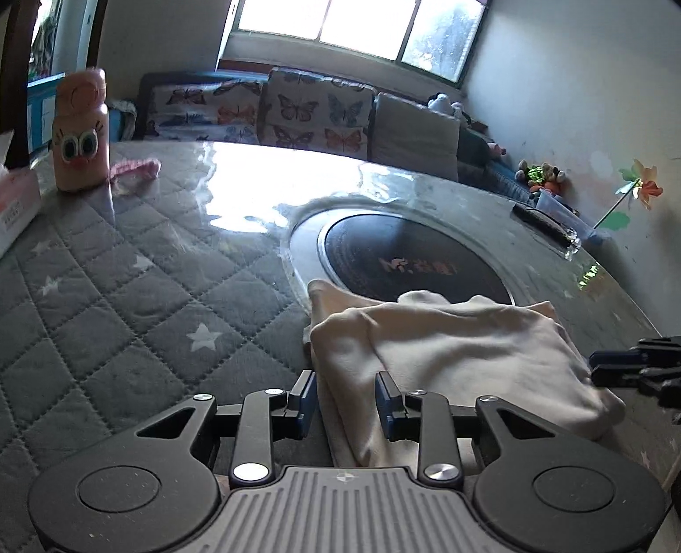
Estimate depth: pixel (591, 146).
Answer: 4.7 ft
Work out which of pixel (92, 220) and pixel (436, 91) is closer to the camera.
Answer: pixel (92, 220)
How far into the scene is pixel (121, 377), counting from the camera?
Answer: 0.5 ft
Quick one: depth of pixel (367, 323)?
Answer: 0.7 ft
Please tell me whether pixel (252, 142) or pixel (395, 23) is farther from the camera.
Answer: pixel (395, 23)
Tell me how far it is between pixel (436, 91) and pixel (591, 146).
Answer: 4.9 ft
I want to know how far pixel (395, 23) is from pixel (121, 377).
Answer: 10.0 ft
